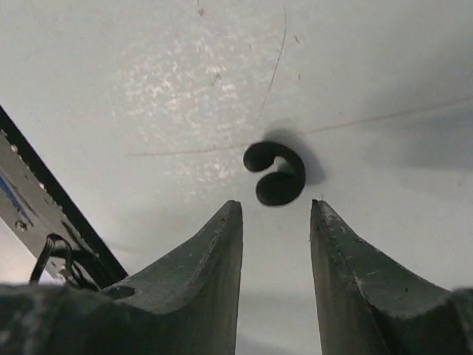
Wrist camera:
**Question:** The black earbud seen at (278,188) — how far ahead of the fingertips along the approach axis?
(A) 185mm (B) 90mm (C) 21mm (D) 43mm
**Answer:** C

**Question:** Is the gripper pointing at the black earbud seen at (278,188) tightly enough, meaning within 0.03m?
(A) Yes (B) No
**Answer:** A

